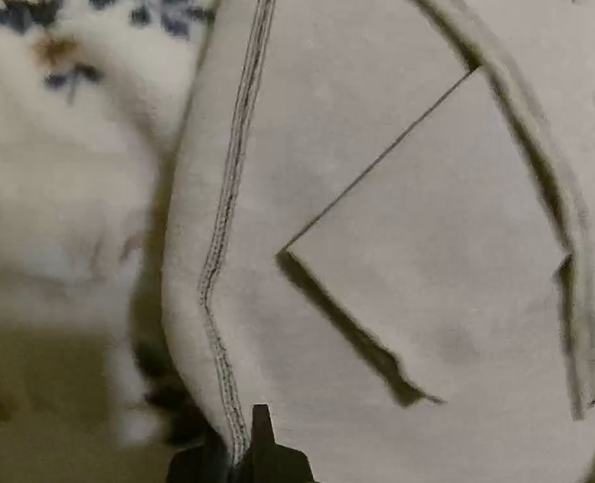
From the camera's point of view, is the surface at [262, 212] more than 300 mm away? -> no
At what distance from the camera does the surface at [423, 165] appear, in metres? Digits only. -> 0.136
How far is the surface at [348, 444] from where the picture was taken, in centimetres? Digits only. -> 12.5
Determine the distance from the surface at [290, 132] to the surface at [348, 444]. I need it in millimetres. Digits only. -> 106
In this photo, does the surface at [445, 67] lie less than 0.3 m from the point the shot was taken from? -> yes
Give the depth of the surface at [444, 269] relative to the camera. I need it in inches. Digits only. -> 5.4
